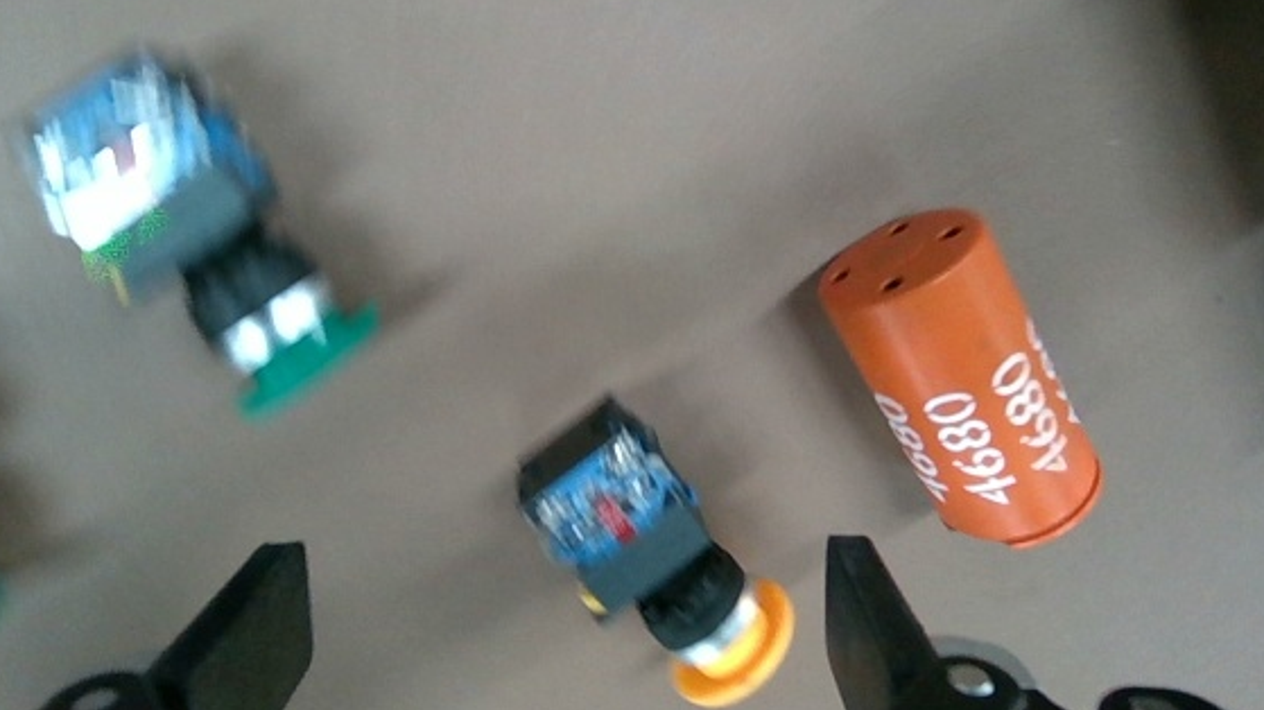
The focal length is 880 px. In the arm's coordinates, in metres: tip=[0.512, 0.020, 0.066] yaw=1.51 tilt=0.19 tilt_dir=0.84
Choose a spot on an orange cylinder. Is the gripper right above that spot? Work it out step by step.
Orange cylinder: pixel (925, 308)
Where the gripper would land: (549, 400)
Gap right in the picture: about 0.086 m
Gap up in the picture: about 0.033 m
Picture right, in the arm's axes = (cos(yaw), sin(yaw)) = (cos(1.51), sin(1.51)) = (0.061, 0.998)
Picture up, in the arm's axes = (-sin(yaw), cos(yaw)) = (-0.998, 0.061)
Move = gap right * picture right + gap up * picture up = 0.086 * (0.061, 0.998) + 0.033 * (-0.998, 0.061) = (-0.028, 0.088) m
New position = tip + move = (0.512, 0.020) + (-0.028, 0.088) = (0.484, 0.108) m
Distance to move = sqrt((-0.028)^2 + 0.088^2) = 0.092 m
Lined up (within 0.02 m)? 0.092 >= 0.02, so no
